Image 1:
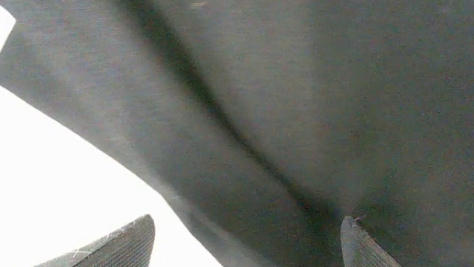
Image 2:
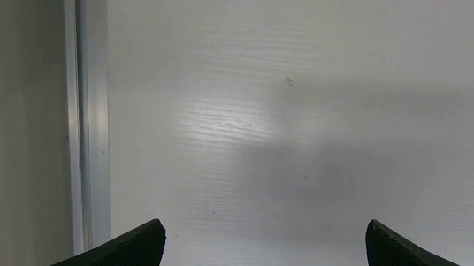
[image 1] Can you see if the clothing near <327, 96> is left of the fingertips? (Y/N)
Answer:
N
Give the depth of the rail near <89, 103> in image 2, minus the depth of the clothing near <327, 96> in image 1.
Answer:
17.2 centimetres
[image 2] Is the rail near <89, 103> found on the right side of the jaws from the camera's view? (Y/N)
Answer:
N
